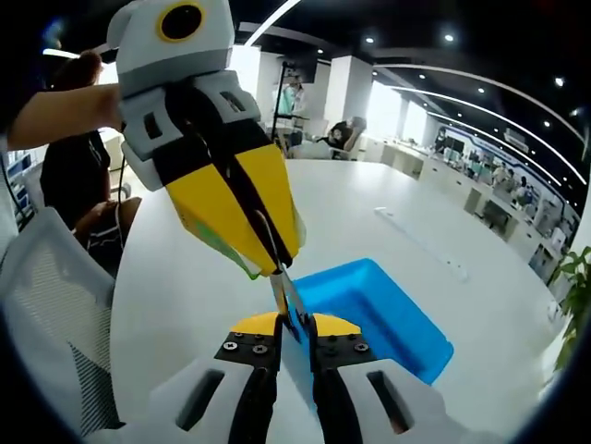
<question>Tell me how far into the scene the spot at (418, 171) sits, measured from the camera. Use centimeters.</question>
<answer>241.4 cm</answer>
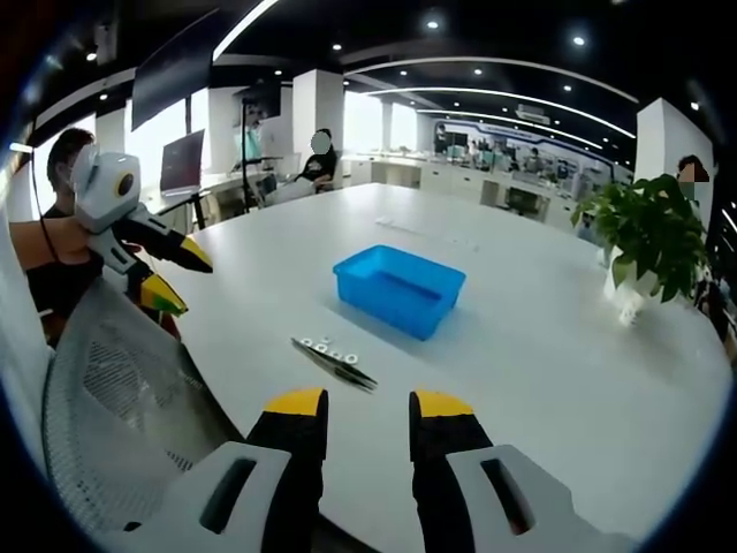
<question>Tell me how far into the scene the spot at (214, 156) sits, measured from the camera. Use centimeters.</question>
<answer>301.5 cm</answer>
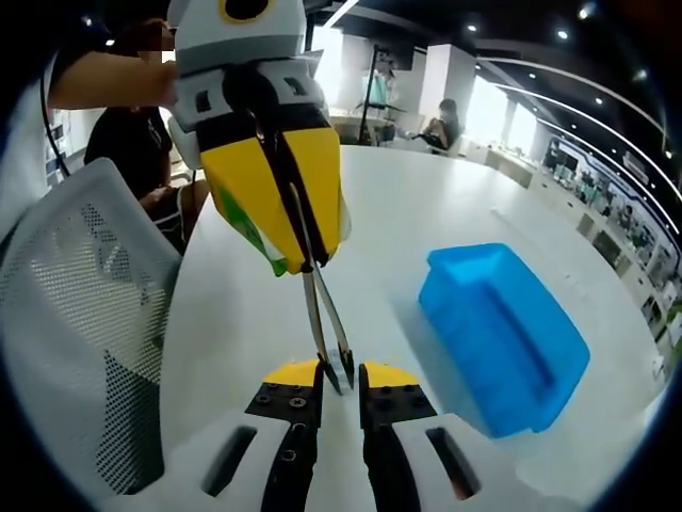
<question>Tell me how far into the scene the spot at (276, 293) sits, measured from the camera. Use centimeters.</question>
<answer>19.5 cm</answer>
